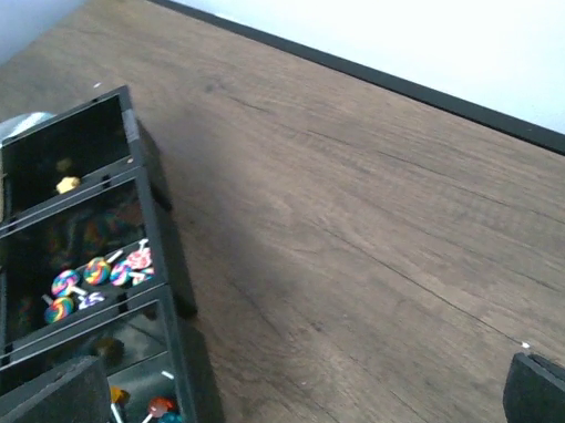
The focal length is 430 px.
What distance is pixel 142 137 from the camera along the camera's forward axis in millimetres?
440

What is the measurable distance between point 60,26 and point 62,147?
371 mm

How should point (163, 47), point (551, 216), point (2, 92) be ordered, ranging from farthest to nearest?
point (2, 92)
point (163, 47)
point (551, 216)

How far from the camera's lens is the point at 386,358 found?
0.31 m

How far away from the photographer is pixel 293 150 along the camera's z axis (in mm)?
447

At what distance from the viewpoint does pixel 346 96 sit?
46.9 centimetres

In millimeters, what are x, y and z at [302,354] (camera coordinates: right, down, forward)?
(16, 111, 330)

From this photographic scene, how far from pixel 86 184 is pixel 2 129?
9.21 inches

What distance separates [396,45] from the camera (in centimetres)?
45.2

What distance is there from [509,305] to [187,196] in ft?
1.02

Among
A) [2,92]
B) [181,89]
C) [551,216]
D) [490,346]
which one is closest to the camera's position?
[490,346]

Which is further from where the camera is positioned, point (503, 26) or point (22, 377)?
point (503, 26)

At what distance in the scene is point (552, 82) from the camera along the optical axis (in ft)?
1.19

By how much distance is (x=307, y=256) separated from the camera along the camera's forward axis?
0.38m

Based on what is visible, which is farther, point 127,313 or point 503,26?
point 503,26

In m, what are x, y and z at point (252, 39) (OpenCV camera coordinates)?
(-0.039, -0.226, 0.575)

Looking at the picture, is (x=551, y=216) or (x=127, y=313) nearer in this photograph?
(x=127, y=313)

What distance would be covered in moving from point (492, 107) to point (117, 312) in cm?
38.8

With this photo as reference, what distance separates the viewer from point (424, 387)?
0.29m

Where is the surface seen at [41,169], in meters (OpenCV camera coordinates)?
(-0.261, -0.045, 0.477)

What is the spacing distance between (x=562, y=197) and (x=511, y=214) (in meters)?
0.04

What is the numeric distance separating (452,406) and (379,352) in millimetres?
61

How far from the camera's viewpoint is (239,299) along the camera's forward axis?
37.0 cm
